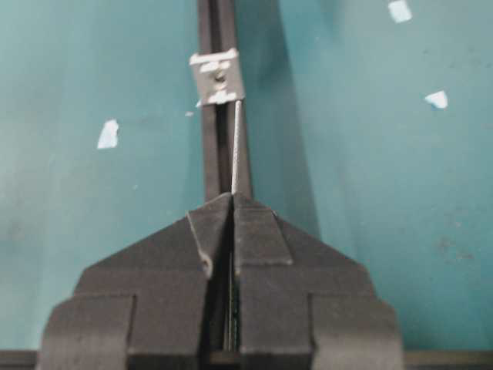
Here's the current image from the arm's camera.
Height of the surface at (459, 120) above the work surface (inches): 0.0
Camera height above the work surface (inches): 8.3
